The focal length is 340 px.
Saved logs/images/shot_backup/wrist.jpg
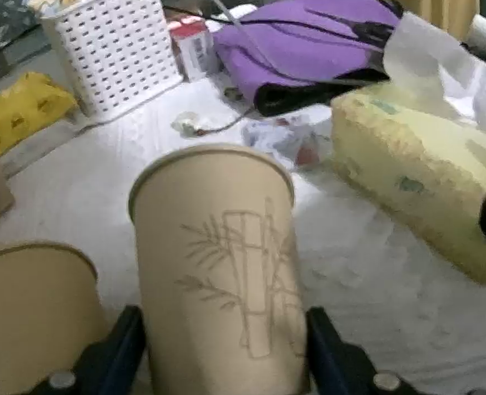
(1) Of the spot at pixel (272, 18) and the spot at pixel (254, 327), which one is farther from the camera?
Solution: The spot at pixel (272, 18).
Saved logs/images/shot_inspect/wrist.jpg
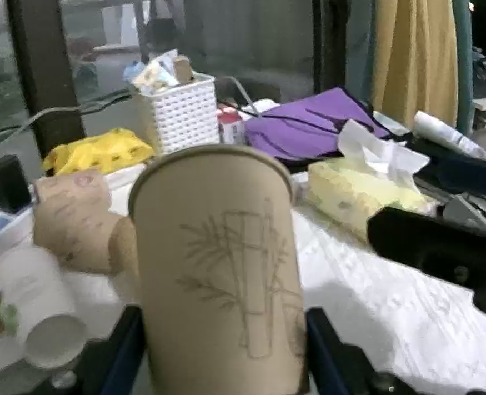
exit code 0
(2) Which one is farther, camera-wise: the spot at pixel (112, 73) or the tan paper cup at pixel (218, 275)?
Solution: The spot at pixel (112, 73).
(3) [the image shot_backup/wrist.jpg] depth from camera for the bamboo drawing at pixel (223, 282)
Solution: 94 millimetres.
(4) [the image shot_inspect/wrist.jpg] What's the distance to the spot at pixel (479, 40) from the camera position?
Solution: 1203 millimetres.
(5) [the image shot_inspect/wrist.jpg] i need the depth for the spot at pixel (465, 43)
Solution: 789 millimetres.
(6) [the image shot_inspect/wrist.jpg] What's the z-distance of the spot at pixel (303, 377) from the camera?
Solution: 92 millimetres.
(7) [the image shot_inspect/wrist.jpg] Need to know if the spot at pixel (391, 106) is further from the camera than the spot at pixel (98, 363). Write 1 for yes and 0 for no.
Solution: 1
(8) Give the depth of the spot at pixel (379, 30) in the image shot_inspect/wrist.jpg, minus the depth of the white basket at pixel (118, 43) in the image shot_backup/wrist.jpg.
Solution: 600 millimetres.
